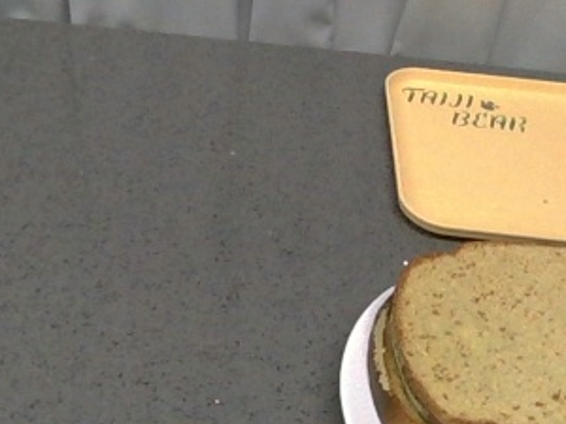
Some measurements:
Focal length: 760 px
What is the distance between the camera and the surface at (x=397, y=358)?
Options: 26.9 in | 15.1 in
15.1 in

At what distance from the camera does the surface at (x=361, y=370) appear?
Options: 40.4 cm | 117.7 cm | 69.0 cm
40.4 cm

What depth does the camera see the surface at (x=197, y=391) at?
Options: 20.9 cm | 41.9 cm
41.9 cm

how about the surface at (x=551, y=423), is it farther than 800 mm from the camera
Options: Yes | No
No

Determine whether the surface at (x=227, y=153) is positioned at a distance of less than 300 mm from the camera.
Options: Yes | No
No

